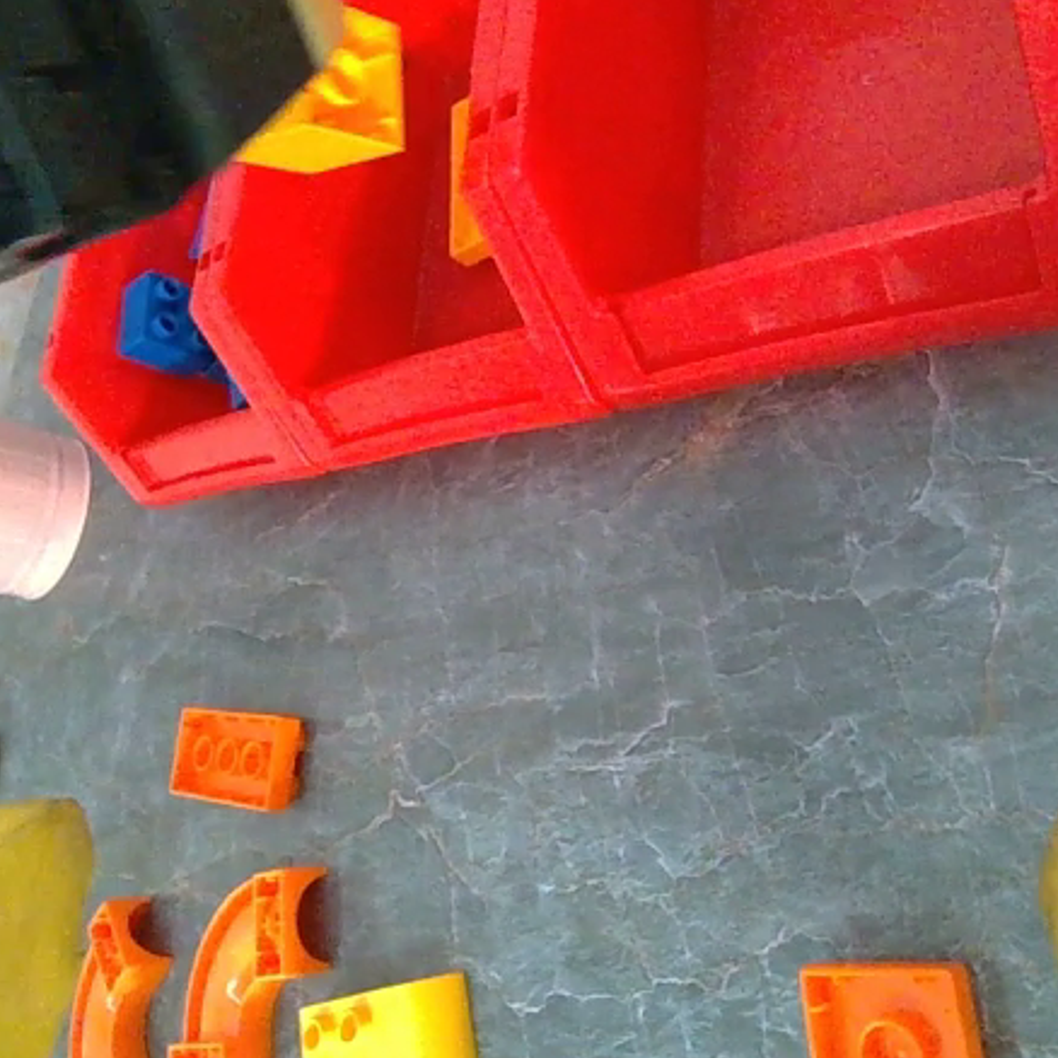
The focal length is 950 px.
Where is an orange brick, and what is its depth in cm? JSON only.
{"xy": [237, 757], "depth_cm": 33.6}
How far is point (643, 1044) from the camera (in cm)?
22.7
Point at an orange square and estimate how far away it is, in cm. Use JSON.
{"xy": [894, 1035], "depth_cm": 18.5}
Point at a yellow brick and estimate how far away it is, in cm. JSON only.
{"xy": [390, 1039], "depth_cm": 25.1}
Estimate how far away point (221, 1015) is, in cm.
30.8
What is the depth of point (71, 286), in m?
0.372
